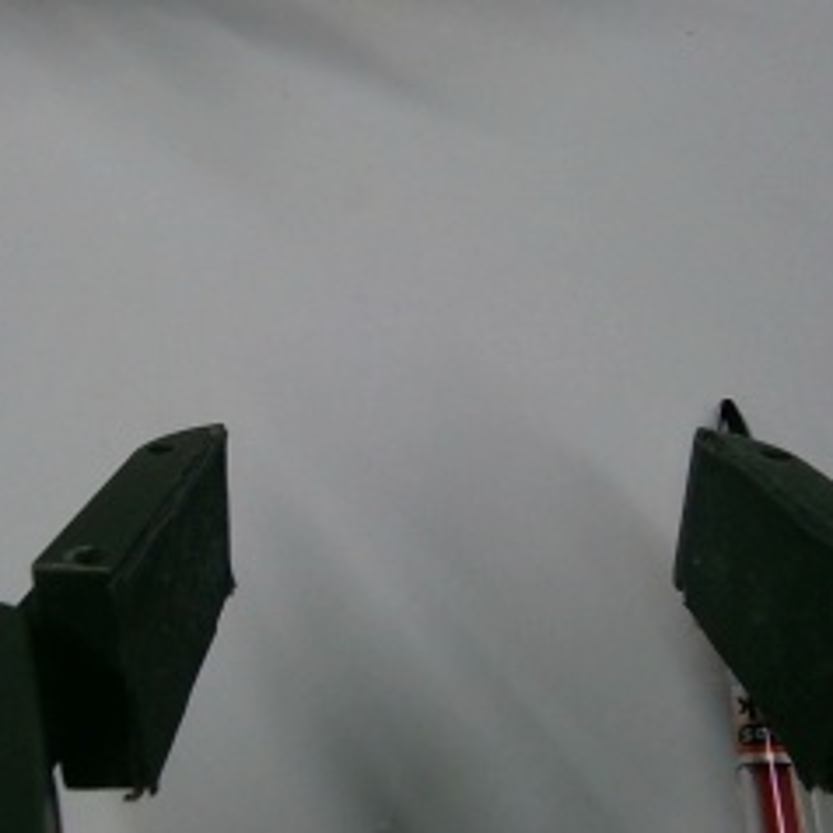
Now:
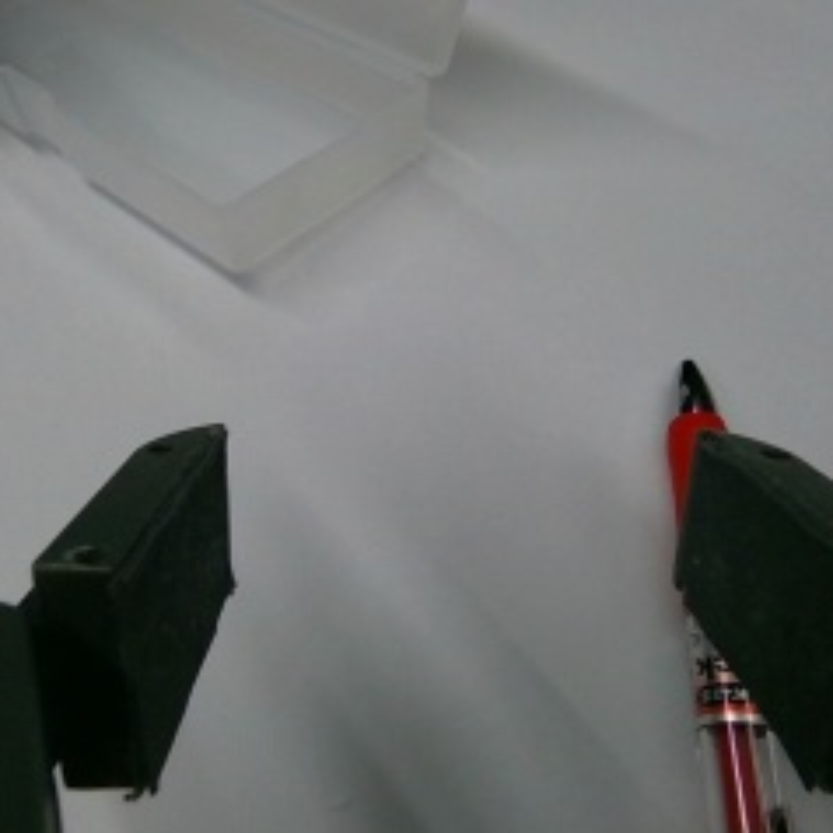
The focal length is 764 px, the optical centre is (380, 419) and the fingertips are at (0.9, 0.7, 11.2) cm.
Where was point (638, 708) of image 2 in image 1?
[658, 737]
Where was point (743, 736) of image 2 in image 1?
[785, 776]
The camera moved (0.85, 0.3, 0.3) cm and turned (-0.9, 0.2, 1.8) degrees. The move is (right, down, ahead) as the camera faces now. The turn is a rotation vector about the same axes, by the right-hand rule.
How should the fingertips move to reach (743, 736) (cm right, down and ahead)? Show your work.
In image 1: (785, 776)
Lens distortion: small
With the camera's turn undone = (785, 776) rotated by (0.9, -0.2, -1.8) degrees = (789, 748)
Disparity in x = 789 - 743 = 46 px
Pixels from centre = 789 - 380 = 409 px
Depth = (focal length * move right - pixels from centre * move ahead) / disparity = (764 * 0.85 - 409 * 0.3) / 46 = (649.4 - 122.7) / 46 = 526.7 / 46 = 11.5 cm
Right of the camera = (x - centre x) * depth / focal length = (743 - 380) * 11.5 / 764 = 5.5 cm
Down from the camera = (y - centre y) * depth / focal length = (736 - 419) * 11.5 / 764 = 4.8 cm
From the fingertips = (right, down, depth) - fingertips = (5.5, 4.8, 11.5) - (0.9, 0.7, 11.2) = (4.6, 4.1, 0.3) cm
Between the fingers? no
